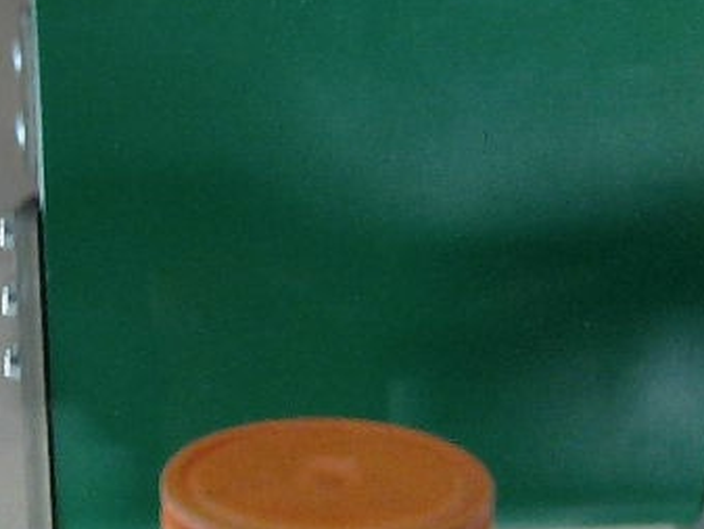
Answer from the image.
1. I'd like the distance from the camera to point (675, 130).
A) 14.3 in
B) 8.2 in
B
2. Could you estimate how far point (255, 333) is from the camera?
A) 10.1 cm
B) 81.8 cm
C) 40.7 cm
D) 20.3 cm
D
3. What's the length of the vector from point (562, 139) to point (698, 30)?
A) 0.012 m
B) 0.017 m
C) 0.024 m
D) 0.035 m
D
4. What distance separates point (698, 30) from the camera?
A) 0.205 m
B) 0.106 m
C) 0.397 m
A
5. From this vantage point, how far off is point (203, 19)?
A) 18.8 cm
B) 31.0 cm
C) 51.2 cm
A
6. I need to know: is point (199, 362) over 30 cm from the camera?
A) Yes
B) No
B
